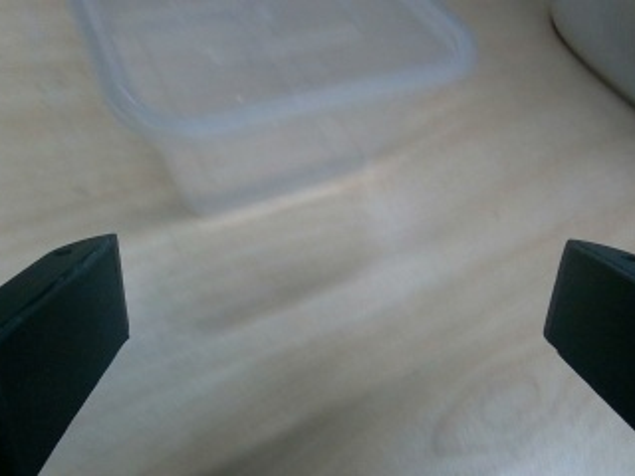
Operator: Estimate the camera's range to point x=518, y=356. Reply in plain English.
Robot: The camera sees point x=518, y=356 at a depth of 15.9 cm.
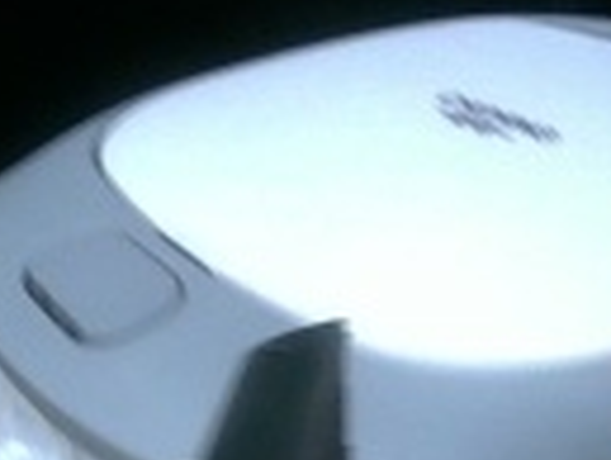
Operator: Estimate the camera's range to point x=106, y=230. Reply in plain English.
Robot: The camera sees point x=106, y=230 at a depth of 21.5 cm.
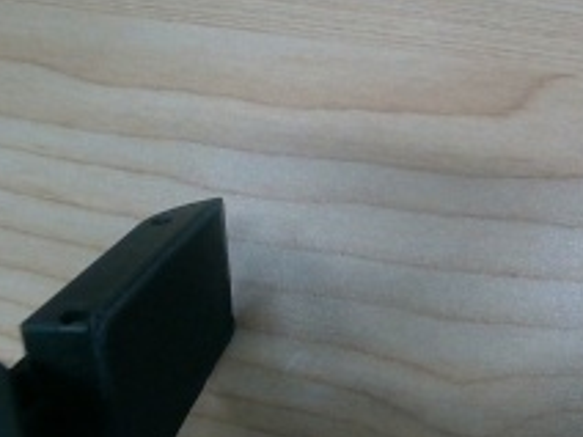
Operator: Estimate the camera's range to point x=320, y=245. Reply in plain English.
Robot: The camera sees point x=320, y=245 at a depth of 11.0 cm.
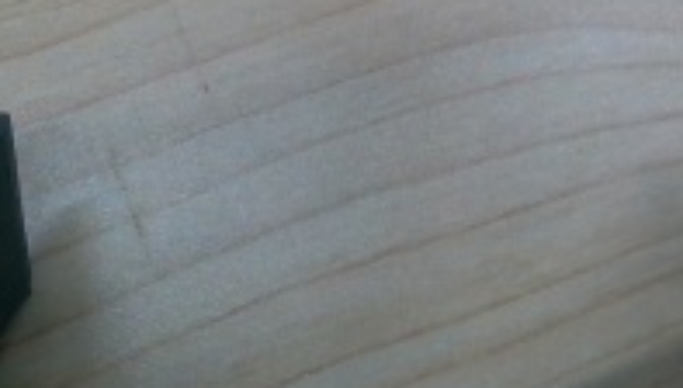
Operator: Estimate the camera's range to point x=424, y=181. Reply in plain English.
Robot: The camera sees point x=424, y=181 at a depth of 10.4 cm.
